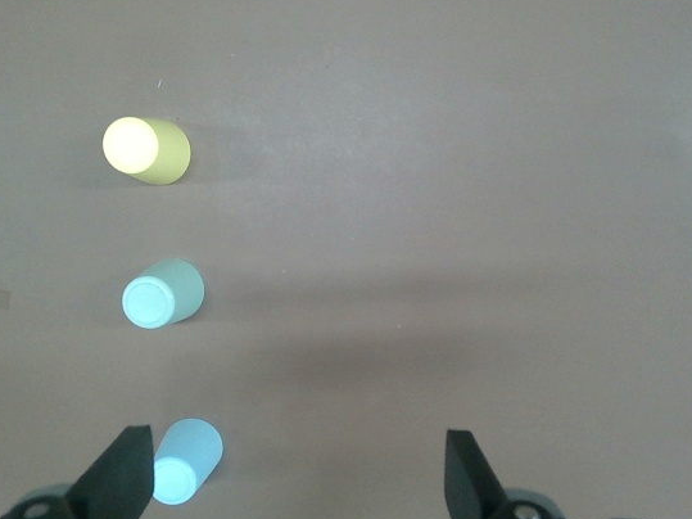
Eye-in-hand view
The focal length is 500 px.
[request] For this image, determine the depth of pixel (x=330, y=303).
A) 24 in
B) 114 in
C) 11 in
D) 52 in
[reply] A
[request] Distance from camera to pixel (x=138, y=436): does it exceed 4 in?
A) Yes
B) No
[reply] A
[request] How far apart are pixel (x=276, y=396) and pixel (x=330, y=303) in real space, point to point?
A) 3 in
B) 11 in
C) 5 in
D) 24 in
[reply] C
[request] Depth to pixel (x=276, y=396), please.
A) 13 in
B) 24 in
[reply] B
[request] distance from pixel (x=597, y=198) to pixel (x=60, y=28)?
A) 66 in
B) 105 in
C) 26 in
D) 41 in
[reply] C
[request] What's the spatial distance between pixel (x=149, y=5) and pixel (x=274, y=114)?
A) 3 in
B) 5 in
C) 7 in
D) 2 in
[reply] C
